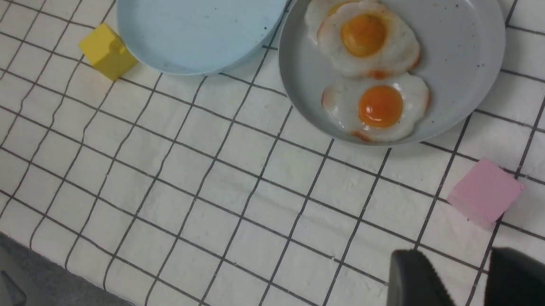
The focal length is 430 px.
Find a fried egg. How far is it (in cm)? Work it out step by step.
Position in the image: (375, 108)
Opposite edges: (326, 112), (428, 105)
Size in the image = √((428 − 326)² + (112 − 105)²) = 102 px
Actual size ≈ 8.5 cm
Depth = focal length × actual size / size in the image = 430 × 8.5 / 102 = 35.8 cm
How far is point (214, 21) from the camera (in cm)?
43.5
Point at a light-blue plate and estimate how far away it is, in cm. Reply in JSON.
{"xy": [191, 37], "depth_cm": 43.7}
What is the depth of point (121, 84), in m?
0.447
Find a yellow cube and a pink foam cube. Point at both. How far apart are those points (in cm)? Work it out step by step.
Yellow cube: pixel (112, 59), depth ≈ 42.6 cm
Pink foam cube: pixel (487, 191), depth ≈ 30.4 cm
Offset in the image plane ≈ 33.6 cm
Depth offset = 42.6 − 30.4 = 12.2 cm
Total distance = √(offset in the image plane² + depth offset²) = √(33.6² + 12.2²) = 35.7 cm
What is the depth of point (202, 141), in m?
0.408
